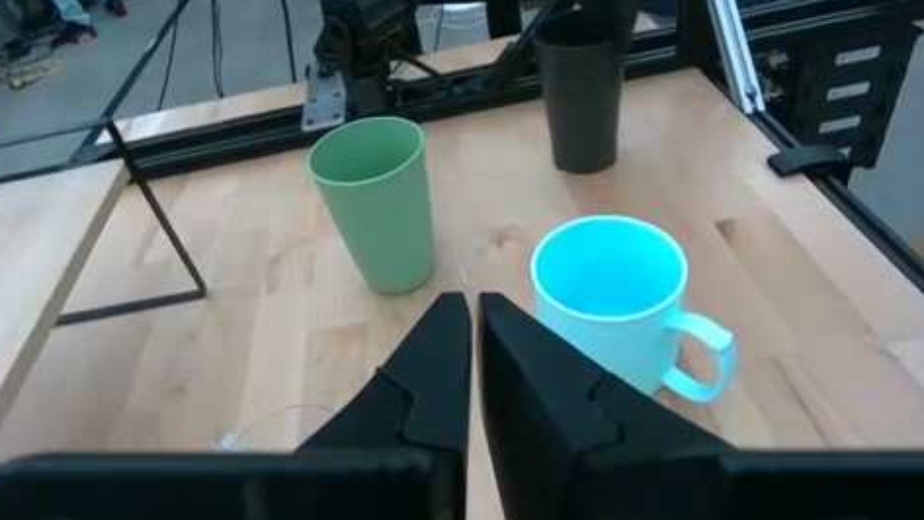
Should a stitched panorama frame go on the right or left edge to reveal more space on the side of the gripper opposite the green cup?
right
Sweeping a sheet leftward across the whole view, which ends up covered last: the green cup or the black tumbler?
the green cup
Which side of the black tumbler do I put my fingers on to slide it farther from the gripper, right or left, in the camera view?
left
